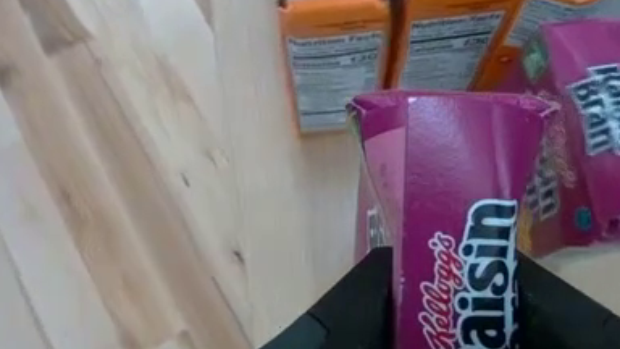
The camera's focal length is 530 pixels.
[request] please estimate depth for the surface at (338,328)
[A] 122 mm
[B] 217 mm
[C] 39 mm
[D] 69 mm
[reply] [D] 69 mm
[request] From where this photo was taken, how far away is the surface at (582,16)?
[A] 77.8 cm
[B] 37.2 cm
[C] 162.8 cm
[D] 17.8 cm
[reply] [D] 17.8 cm
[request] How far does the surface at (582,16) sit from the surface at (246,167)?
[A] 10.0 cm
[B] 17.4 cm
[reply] [B] 17.4 cm
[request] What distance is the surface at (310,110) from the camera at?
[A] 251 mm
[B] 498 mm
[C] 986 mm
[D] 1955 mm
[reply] [A] 251 mm
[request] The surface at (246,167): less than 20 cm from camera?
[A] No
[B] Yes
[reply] [A] No
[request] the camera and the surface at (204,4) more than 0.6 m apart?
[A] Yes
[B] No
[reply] [B] No
